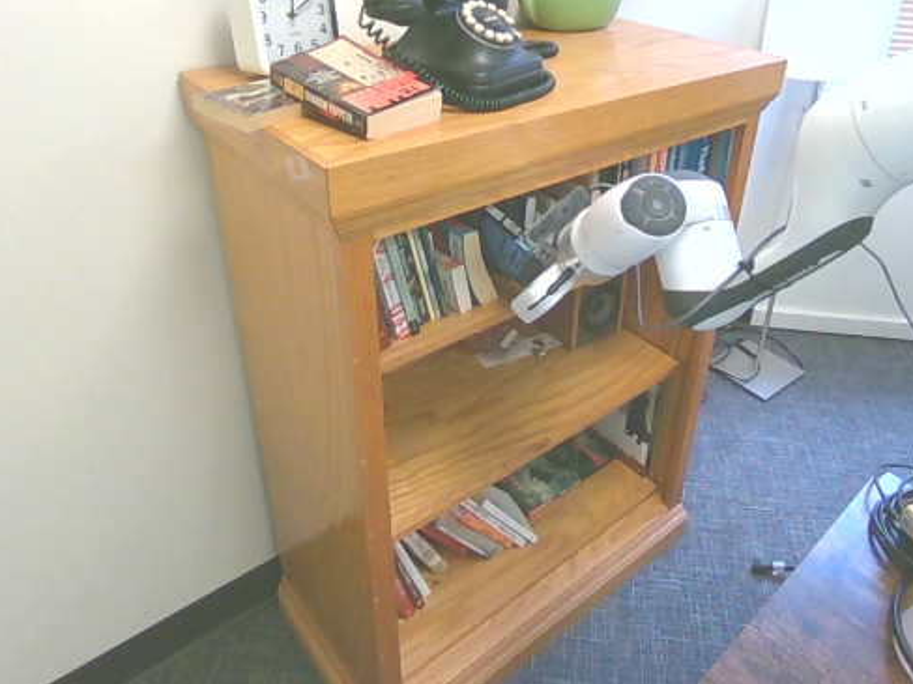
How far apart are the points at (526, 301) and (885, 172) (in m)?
0.424
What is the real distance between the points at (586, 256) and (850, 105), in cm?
32.0
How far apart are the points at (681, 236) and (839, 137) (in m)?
0.205
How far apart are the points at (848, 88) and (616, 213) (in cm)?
24.9
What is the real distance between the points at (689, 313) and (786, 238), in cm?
14.0
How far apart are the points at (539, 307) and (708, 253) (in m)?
0.214
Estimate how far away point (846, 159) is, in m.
0.690
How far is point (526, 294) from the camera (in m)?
0.916
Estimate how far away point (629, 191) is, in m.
0.786
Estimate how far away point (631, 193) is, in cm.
78.5
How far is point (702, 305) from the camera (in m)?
0.825
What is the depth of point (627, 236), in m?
0.782
